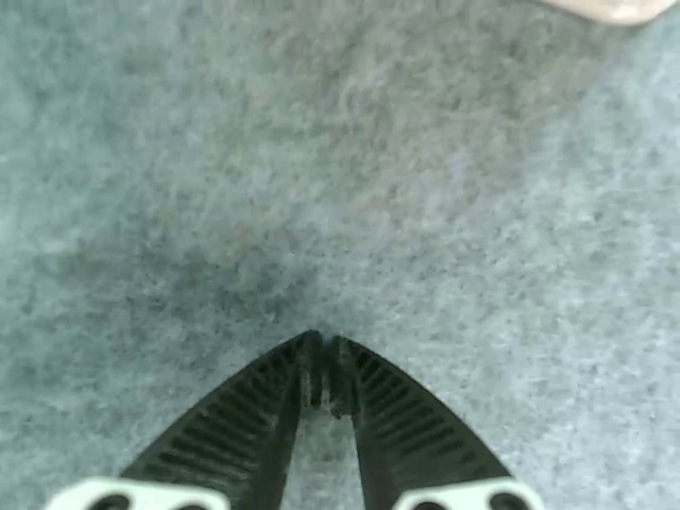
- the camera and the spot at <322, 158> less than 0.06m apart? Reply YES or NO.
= NO.
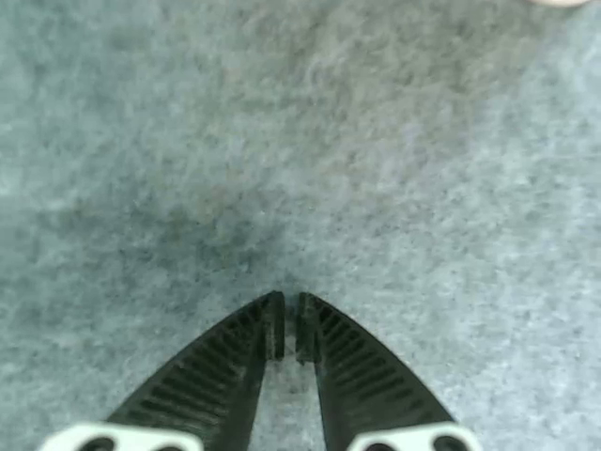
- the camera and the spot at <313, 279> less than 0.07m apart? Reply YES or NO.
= NO.
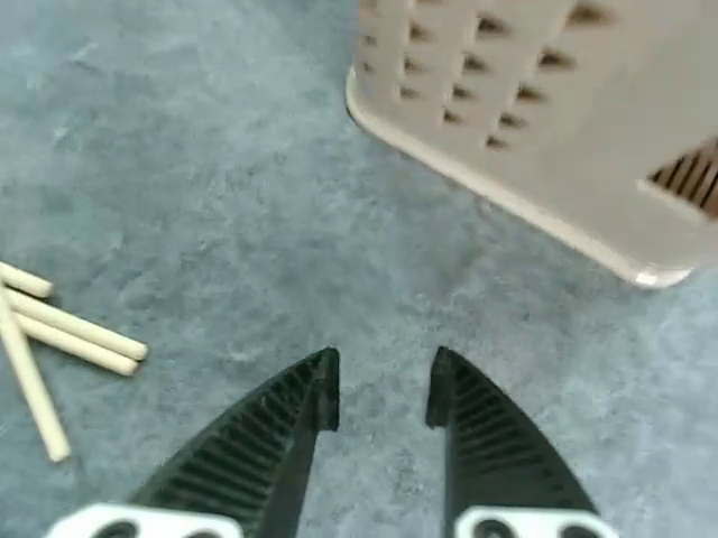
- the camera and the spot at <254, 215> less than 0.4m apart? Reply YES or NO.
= YES.
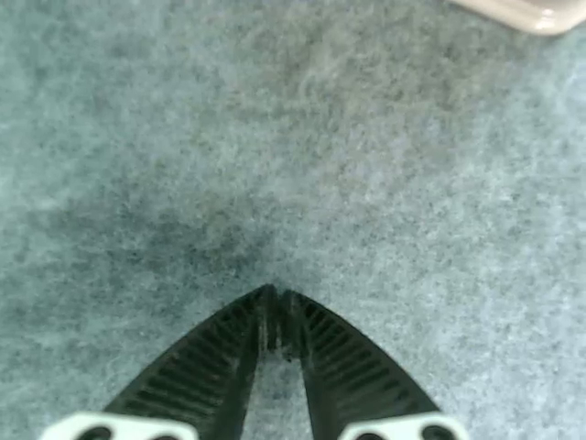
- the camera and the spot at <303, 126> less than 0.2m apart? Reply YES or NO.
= YES.
